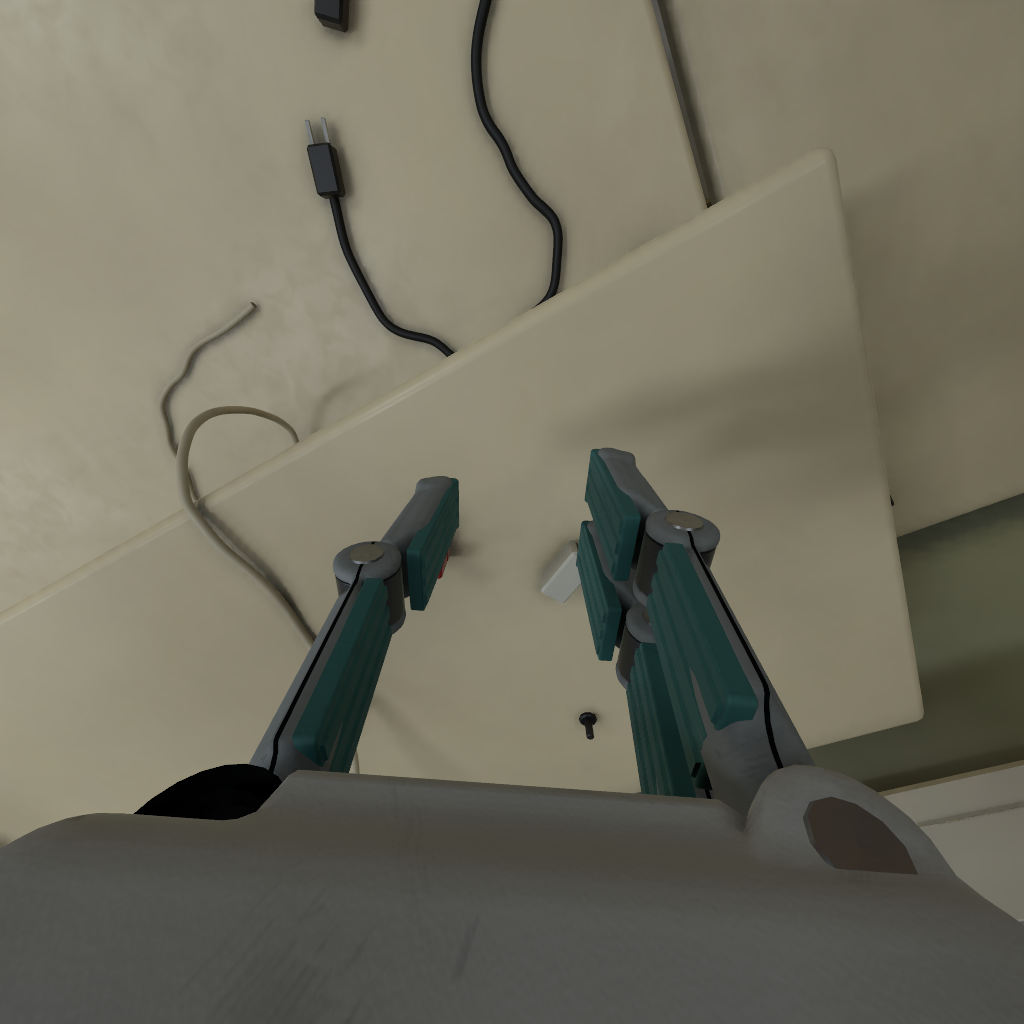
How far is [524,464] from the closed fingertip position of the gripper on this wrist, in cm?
12.0

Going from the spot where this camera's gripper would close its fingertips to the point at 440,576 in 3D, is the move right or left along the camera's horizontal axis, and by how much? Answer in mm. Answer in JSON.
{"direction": "left", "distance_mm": 44}

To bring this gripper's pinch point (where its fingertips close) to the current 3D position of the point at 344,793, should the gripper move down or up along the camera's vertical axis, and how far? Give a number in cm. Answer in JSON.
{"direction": "down", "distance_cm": 2.1}

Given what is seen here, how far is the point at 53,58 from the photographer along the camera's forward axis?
0.324 meters

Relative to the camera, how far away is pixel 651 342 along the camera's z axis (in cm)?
21.4

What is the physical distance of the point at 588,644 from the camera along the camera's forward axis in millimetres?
303

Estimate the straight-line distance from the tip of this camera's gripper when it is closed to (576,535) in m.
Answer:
0.140

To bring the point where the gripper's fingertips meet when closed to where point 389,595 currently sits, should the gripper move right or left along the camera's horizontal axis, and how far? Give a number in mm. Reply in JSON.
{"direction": "left", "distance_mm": 30}

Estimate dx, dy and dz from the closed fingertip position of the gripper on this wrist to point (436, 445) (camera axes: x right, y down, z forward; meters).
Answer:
(-0.046, -0.044, 0.112)

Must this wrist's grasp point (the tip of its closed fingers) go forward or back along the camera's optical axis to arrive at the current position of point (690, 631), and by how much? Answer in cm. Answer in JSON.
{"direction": "back", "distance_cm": 6.7}

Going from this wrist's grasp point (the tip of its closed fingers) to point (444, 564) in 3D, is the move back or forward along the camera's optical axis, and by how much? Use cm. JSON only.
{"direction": "forward", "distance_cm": 12.5}

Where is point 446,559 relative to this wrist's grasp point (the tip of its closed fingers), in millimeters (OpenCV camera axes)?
(-43, 24, 131)

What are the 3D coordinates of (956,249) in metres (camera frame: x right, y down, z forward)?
(0.399, -0.236, 0.380)

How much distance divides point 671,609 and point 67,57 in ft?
1.883

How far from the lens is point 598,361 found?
219mm

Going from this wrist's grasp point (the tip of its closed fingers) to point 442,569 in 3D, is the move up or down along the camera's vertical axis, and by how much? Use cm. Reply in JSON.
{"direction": "down", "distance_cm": 2.8}

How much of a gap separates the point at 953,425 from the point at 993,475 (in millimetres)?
87

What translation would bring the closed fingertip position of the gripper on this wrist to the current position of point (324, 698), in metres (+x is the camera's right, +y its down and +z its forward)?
(-0.030, 0.022, -0.067)

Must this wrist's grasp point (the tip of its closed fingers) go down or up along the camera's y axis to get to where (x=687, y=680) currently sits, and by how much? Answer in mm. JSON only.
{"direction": "down", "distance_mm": 19}

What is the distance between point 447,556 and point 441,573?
1.9 cm
